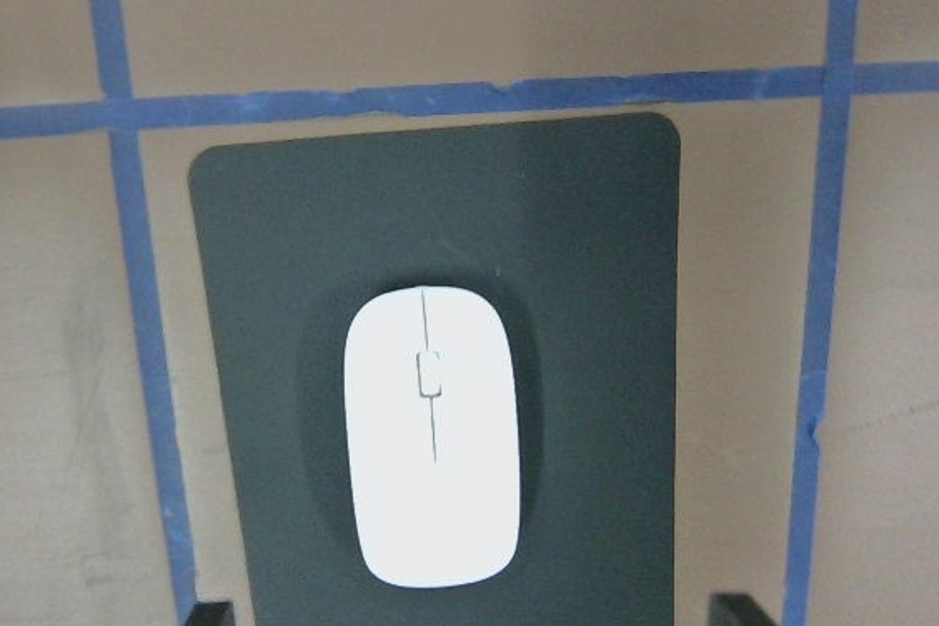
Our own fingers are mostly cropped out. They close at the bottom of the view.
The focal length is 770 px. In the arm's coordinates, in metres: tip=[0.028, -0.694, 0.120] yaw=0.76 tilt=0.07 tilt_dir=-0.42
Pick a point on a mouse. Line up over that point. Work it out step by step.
Mouse: at (430, 398)
Where the gripper would land: (436, 453)
Gap right in the image ≈ -0.002 m
Gap up in the image ≈ 0.020 m
Image right, in the arm's axes = (cos(yaw), sin(yaw)) = (cos(0.76), sin(0.76)) = (0.725, 0.689)
Image up, in the arm's axes = (-sin(yaw), cos(yaw)) = (-0.689, 0.725)
Move = gap right * image right + gap up * image up = -0.002 * (0.725, 0.689) + 0.020 * (-0.689, 0.725) = (-0.015, 0.013) m
Goal = tip + move = (0.028, -0.694) + (-0.015, 0.013) = (0.013, -0.681) m
Length of the move = sqrt((-0.015)^2 + 0.013^2) = 0.01985 m
Lined up to begin with (within 0.02 m)? 0.01985 < 0.02, so yes
